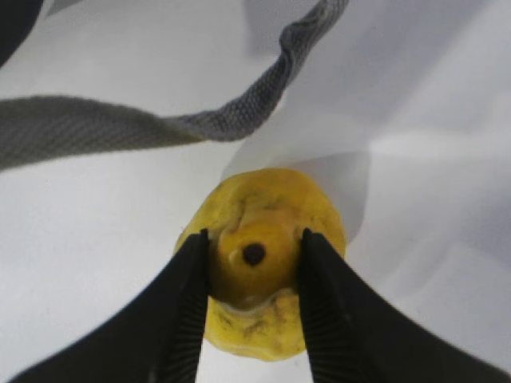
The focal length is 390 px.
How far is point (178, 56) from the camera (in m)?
0.187
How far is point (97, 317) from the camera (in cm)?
20.9
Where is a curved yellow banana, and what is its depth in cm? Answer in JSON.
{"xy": [256, 215], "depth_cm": 11.2}
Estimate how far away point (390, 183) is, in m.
0.183
